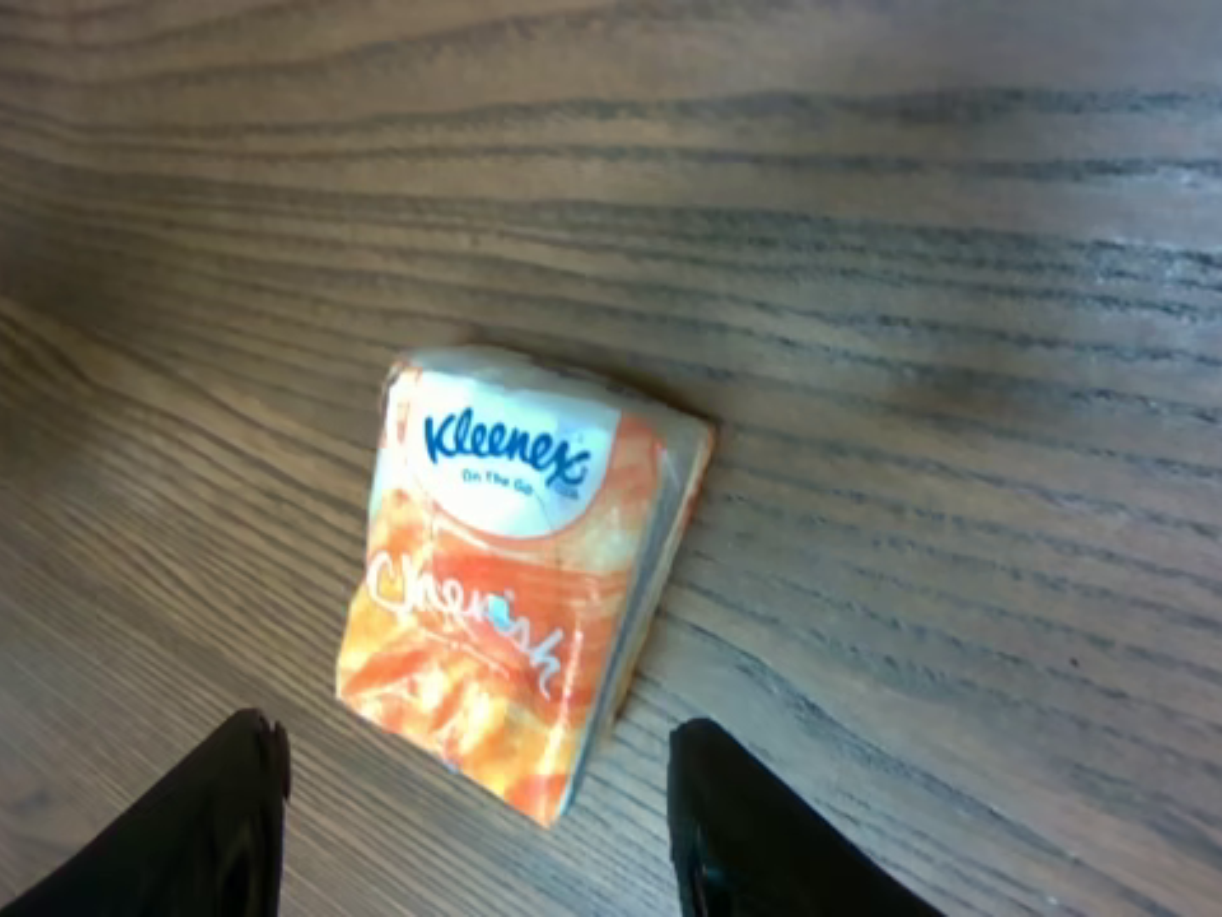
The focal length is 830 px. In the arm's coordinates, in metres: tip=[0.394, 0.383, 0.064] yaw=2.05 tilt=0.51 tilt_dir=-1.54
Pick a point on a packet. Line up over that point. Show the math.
Packet: at (540, 467)
Spot straight below the gripper: (621, 620)
Gap right in the image: about -0.013 m
Gap up in the image: about 0.025 m
Image right, in the arm's axes = (cos(yaw), sin(yaw)) = (cos(2.05), sin(2.05)) = (-0.461, 0.887)
Image up, in the arm's axes = (-sin(yaw), cos(yaw)) = (-0.887, -0.461)
Move = gap right * image right + gap up * image up = -0.013 * (-0.461, 0.887) + 0.025 * (-0.887, -0.461) = (-0.016, -0.023) m
Goal = tip + move = (0.394, 0.383) + (-0.016, -0.023) = (0.378, 0.360) m
Distance to move = sqrt((-0.016)^2 + (-0.023)^2) = 0.028 m
Lined up to begin with (within 0.02 m)? 0.028 >= 0.02, so no
